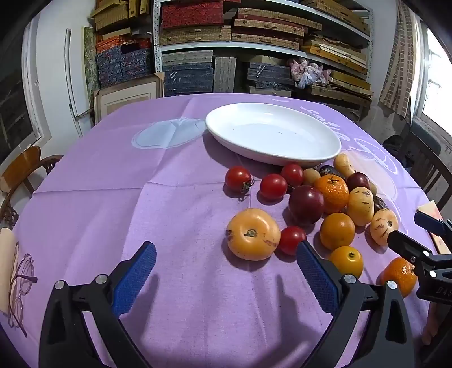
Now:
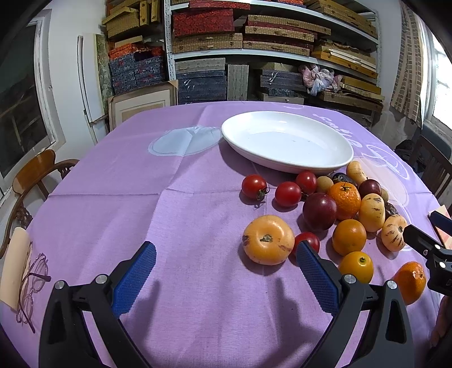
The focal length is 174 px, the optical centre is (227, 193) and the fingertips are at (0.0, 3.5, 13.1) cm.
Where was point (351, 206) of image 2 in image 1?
[339, 200]
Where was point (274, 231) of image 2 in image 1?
[258, 225]
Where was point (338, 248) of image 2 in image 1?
[326, 243]
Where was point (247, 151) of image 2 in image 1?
[232, 143]
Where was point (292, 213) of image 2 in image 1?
[278, 206]
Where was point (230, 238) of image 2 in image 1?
[214, 232]
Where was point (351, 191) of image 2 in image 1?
[339, 184]
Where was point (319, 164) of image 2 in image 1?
[306, 156]
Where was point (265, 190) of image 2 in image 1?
[249, 182]
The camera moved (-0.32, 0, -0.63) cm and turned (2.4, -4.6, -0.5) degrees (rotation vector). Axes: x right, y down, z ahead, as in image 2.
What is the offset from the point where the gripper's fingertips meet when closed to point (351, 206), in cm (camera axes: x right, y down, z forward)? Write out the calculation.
Match in image 1: (339, 200)
Lens distortion: too large to triangulate
Estimated depth ≈ 15.9 cm
Right of the camera ≈ 14.0 cm
Down from the camera ≈ 1.5 cm
From the fingertips = (right, down, depth) − fingertips = (14.0, 1.5, 15.9) − (0.0, 3.5, 13.1) = (14.0, -2.0, 2.8) cm
Between the fingers? no
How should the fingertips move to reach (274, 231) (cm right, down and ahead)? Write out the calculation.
Match in image 1: (258, 225)
Lens distortion: small
With the camera's turn undone = (258, 225) rotated by (-2.4, 4.6, 0.5) degrees = (273, 234)
Shift in y = 234 − 231 = 3 px, too small to triangulate
Estimated depth ≈ 13.7 cm
Right of the camera ≈ 3.9 cm
Down from the camera ≈ 3.1 cm
From the fingertips = (right, down, depth) − fingertips = (3.9, 3.1, 13.7) − (0.0, 3.5, 13.1) = (3.9, -0.4, 0.6) cm
Between the fingers? maybe
